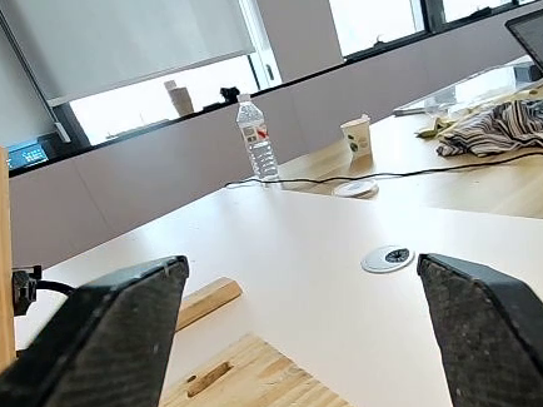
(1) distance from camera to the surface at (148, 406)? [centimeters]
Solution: About 7.7 centimeters.
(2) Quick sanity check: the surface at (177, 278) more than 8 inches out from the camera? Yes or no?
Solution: No.
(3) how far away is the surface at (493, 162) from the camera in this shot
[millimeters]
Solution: About 621 millimeters.
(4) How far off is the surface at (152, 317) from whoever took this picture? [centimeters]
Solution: About 8.1 centimeters.
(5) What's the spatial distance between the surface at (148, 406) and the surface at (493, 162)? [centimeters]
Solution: About 68.0 centimeters.
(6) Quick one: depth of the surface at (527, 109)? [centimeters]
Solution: About 66.9 centimeters.
